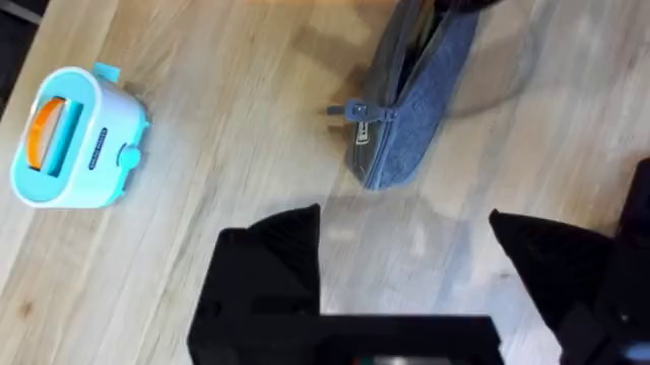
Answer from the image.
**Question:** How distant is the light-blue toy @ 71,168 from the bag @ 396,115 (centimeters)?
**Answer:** 29.7 cm

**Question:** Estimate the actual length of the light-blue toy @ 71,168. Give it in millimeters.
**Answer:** 147 mm

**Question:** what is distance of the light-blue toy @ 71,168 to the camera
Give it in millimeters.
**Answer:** 339 mm

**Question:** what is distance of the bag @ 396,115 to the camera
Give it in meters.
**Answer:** 0.311 m

